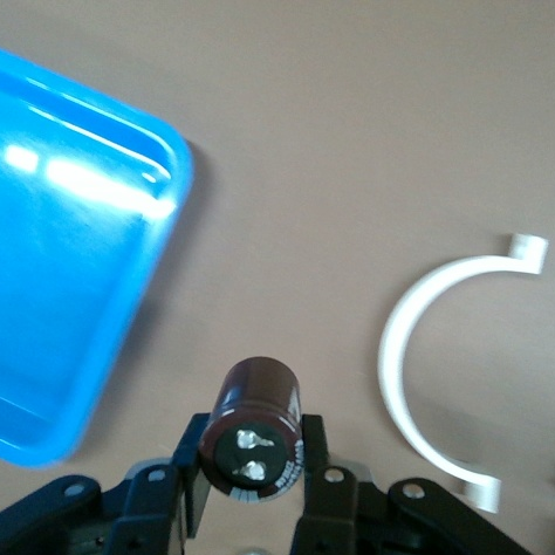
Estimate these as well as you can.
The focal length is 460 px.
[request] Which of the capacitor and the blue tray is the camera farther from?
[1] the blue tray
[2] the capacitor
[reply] 1
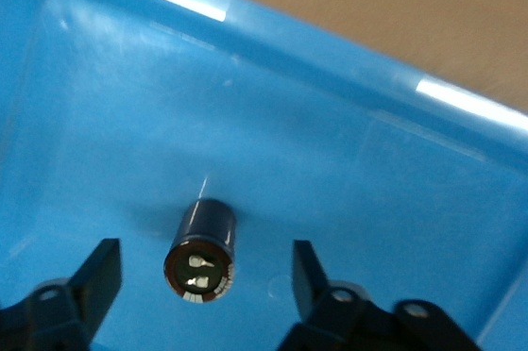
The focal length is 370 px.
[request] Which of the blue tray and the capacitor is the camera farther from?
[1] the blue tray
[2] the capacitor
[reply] 1
